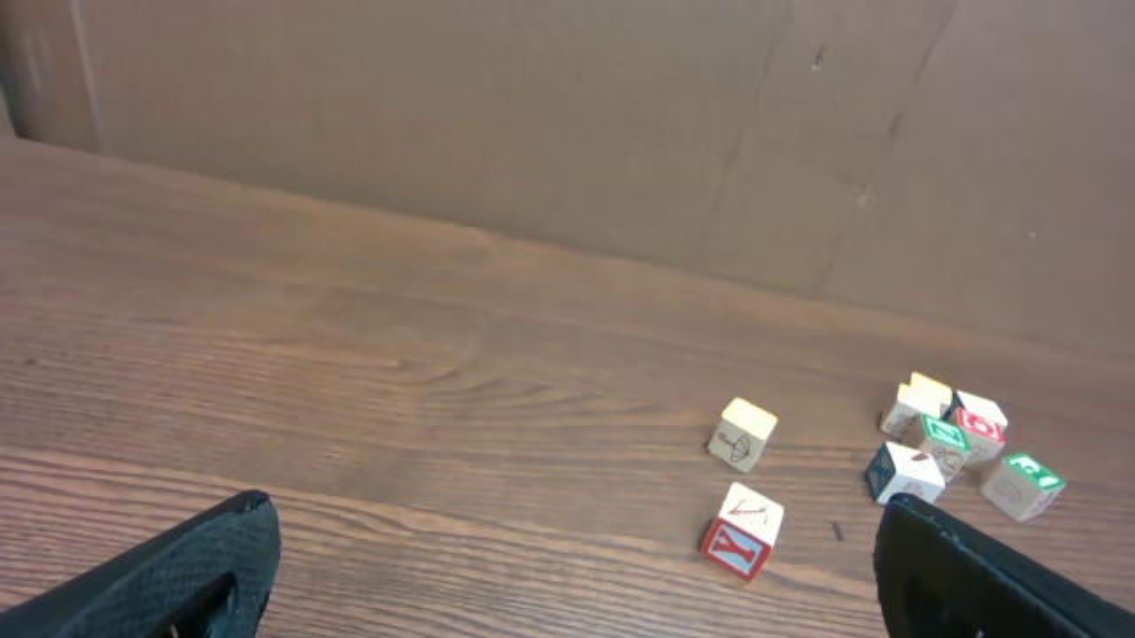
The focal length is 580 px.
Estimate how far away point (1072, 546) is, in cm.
35.9
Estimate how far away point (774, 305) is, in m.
0.582
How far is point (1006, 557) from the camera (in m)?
0.070
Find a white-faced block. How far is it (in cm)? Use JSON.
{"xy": [1022, 486], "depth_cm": 37.0}
